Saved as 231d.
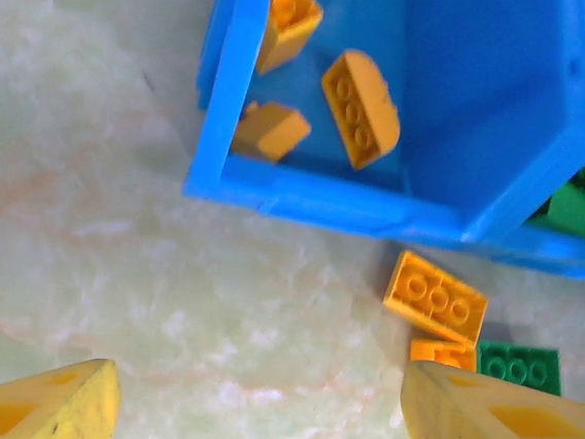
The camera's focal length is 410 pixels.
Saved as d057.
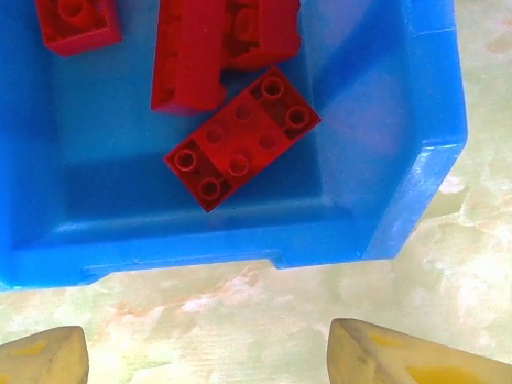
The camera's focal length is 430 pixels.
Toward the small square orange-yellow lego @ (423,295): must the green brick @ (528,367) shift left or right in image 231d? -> left
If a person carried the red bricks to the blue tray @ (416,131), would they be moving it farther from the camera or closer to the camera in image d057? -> closer
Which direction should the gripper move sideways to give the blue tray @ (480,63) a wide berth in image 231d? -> left
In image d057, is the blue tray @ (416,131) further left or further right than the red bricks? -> right
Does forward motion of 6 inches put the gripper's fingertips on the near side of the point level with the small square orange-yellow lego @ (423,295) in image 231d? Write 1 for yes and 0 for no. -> 0
